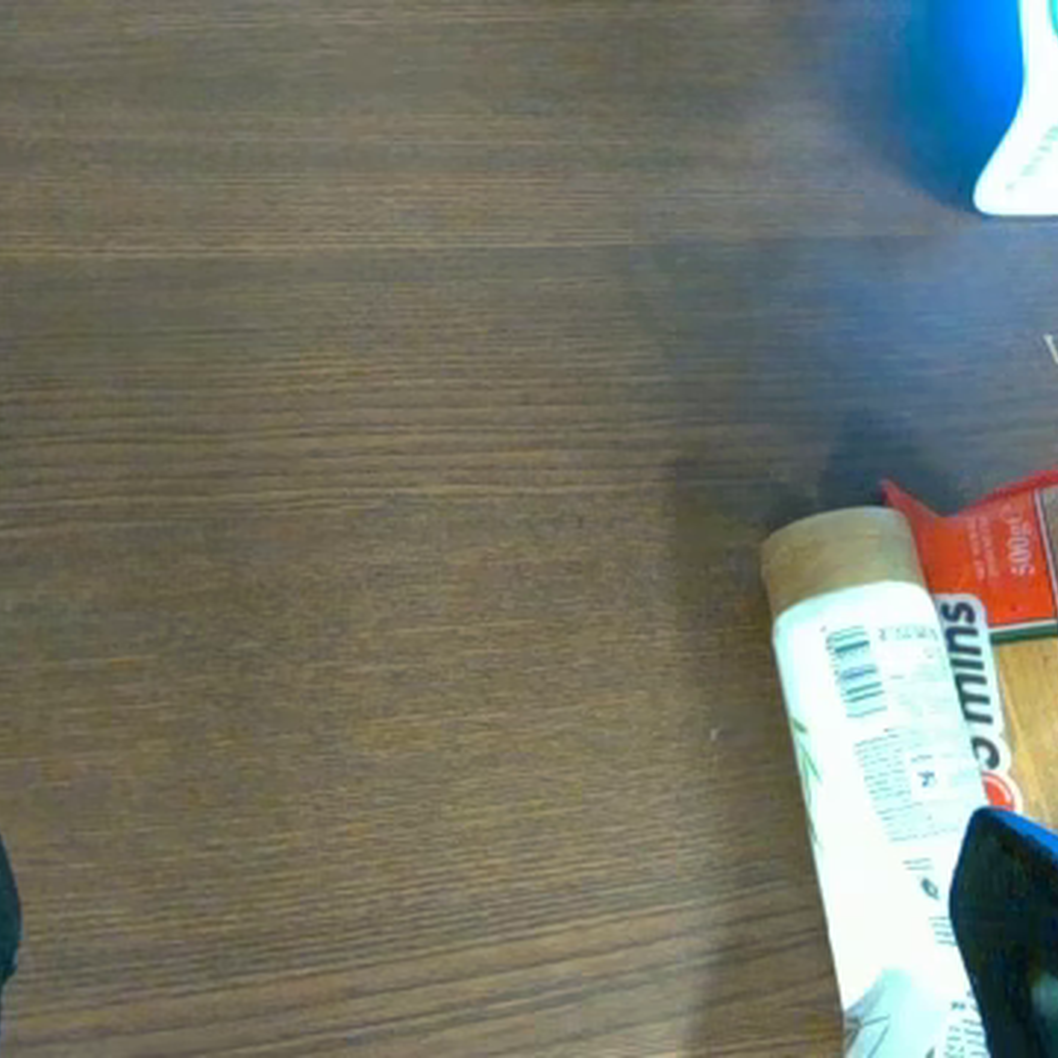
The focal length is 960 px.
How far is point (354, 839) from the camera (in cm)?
29.1
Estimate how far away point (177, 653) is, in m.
0.307
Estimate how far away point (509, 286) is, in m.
0.370
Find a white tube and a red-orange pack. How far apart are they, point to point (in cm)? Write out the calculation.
White tube: pixel (877, 721), depth ≈ 27.8 cm
Red-orange pack: pixel (1038, 556), depth ≈ 29.4 cm
Difference across the image ≈ 7.4 cm
Depth difference = 29.4 − 27.8 = 1.6 cm
Distance = √(difference across the image² + depth difference²) = √(7.4² + 1.6²) = 7.6 cm
